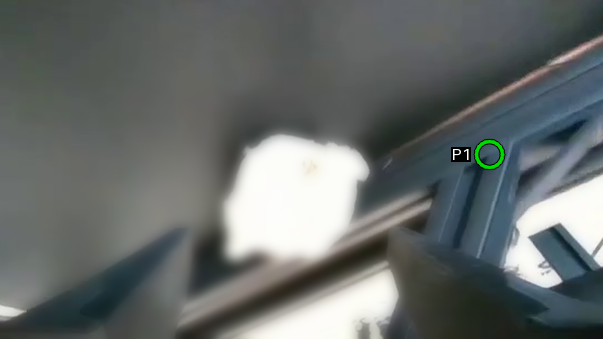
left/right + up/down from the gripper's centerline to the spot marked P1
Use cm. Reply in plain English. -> Relative to where the gripper currently aims, the spot marked P1 lies 7.7 cm right and 1.8 cm up.
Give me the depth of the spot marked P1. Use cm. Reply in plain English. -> In camera coordinates, the spot marked P1 has a depth of 14.2 cm.
